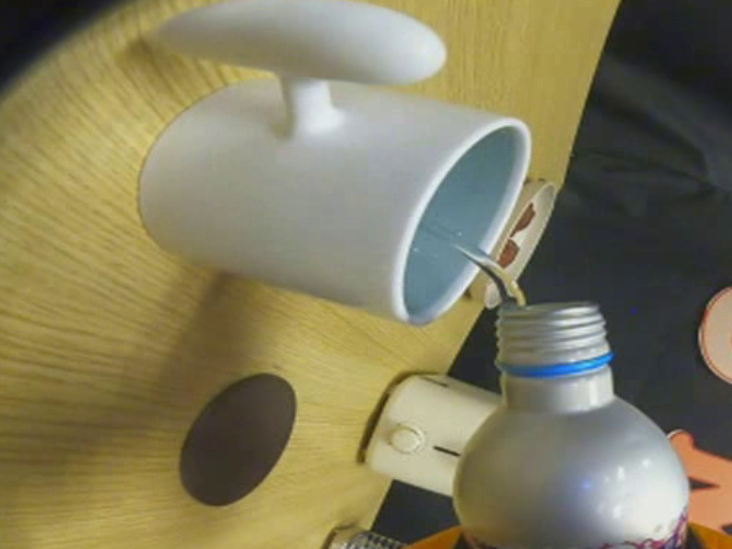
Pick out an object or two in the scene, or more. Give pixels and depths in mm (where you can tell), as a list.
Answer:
- wooden table [44,345]
- silver bottle [577,491]: 83 mm
- little ribbed silver cap [360,546]
- dark round coaster [237,440]: 243 mm
- white cup [322,185]: 99 mm

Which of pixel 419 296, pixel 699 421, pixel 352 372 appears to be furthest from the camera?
pixel 699 421

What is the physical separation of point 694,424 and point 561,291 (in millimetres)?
340

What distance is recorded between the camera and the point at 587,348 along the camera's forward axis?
0.312 feet

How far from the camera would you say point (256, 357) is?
237mm

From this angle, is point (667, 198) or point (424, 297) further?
point (667, 198)

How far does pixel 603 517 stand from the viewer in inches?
3.12

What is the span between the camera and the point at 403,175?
9.2 cm

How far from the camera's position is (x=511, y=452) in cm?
9.7

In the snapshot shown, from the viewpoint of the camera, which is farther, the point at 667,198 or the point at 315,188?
the point at 667,198

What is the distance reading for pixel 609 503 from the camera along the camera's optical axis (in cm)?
8.0

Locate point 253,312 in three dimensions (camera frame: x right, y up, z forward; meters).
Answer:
(-0.054, -0.017, 0.221)

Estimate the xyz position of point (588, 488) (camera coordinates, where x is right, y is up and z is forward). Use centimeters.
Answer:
(4.5, -5.2, 8.3)

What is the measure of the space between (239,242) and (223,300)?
89 mm

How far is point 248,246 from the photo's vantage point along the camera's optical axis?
115 millimetres

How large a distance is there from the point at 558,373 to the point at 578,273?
2.360ft

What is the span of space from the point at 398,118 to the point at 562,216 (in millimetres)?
777

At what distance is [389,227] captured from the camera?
0.308 ft
